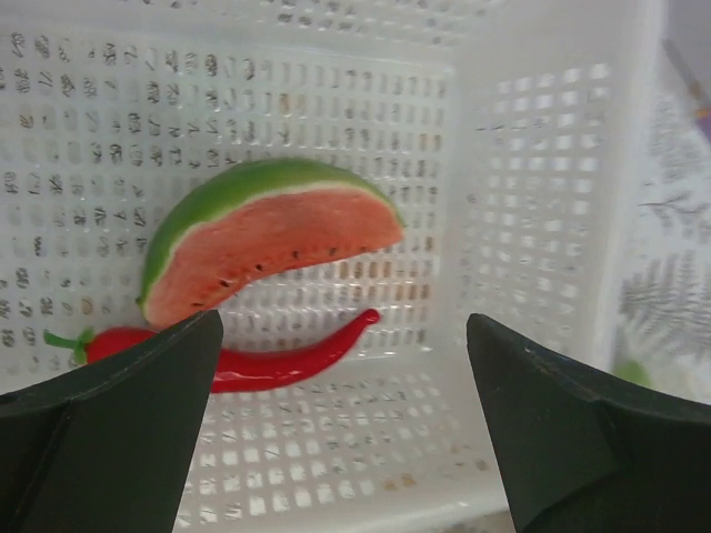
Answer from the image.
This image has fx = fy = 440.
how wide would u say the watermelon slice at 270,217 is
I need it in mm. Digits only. 60
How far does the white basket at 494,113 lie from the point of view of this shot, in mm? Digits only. 254
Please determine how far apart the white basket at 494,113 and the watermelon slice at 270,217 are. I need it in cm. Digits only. 14.7
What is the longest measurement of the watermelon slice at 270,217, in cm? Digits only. 12.1
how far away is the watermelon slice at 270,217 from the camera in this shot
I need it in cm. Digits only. 21.0
